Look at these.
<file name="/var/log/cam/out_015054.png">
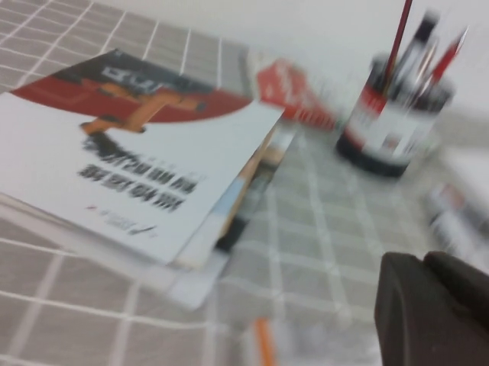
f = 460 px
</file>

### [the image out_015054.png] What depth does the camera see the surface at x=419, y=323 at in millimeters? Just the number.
72

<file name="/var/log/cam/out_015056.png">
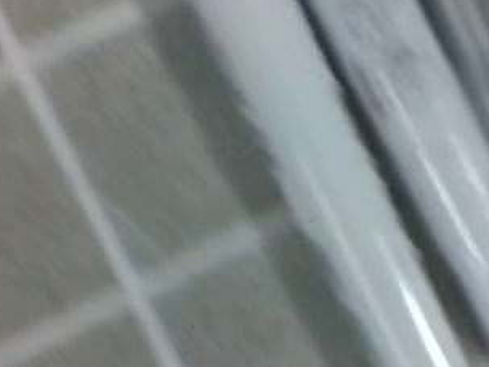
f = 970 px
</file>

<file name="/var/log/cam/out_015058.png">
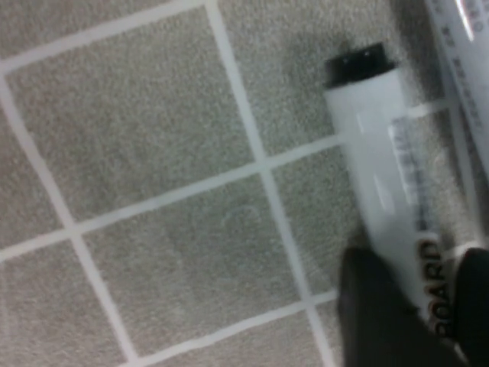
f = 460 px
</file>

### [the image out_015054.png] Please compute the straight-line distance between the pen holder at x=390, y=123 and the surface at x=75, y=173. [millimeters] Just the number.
301

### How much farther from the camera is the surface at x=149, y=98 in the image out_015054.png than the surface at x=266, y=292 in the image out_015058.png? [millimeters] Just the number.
337

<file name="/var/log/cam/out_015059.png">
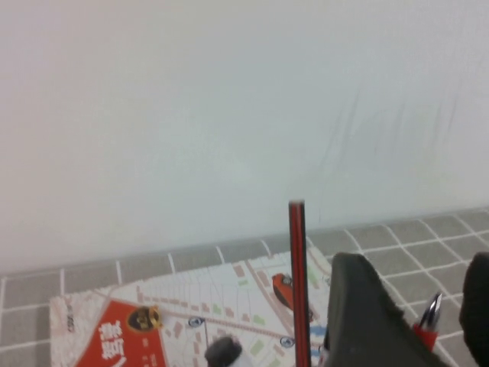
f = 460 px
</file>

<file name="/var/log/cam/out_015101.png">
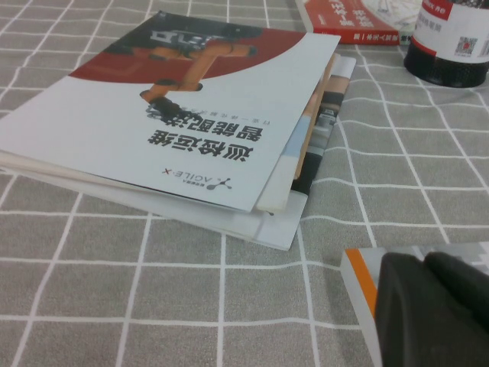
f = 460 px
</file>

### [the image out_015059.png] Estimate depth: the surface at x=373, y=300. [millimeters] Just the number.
81

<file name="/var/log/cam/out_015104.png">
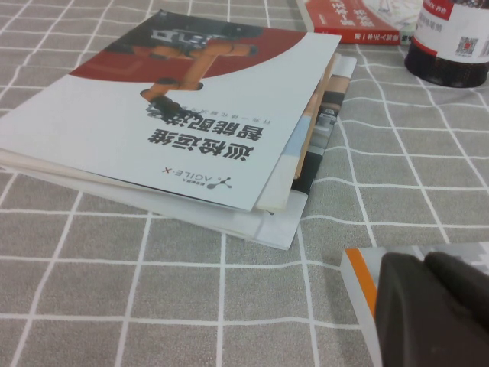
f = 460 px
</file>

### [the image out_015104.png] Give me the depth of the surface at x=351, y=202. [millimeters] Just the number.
317

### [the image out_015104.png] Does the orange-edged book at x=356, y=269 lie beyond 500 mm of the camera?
No.

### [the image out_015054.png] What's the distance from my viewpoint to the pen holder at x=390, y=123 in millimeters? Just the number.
462

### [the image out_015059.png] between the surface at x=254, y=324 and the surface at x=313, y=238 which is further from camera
surface at x=313, y=238

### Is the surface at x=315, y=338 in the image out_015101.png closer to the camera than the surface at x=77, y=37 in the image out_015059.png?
Yes.

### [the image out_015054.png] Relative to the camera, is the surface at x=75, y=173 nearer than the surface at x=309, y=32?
Yes.

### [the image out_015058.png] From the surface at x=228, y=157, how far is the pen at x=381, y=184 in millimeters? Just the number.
35

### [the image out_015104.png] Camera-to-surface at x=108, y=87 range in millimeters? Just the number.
396

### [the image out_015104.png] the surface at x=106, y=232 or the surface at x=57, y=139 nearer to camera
surface at x=106, y=232

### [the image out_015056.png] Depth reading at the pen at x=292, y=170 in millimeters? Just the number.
154

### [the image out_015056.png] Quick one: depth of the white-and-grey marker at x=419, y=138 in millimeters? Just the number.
155

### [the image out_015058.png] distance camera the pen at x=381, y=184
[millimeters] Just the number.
103

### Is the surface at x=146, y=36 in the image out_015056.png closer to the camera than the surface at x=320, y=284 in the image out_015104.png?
Yes.

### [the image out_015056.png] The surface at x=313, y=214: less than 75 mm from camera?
No.

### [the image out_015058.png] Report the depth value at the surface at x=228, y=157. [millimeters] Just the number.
108

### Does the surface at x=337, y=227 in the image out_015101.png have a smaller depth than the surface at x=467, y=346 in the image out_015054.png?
No.

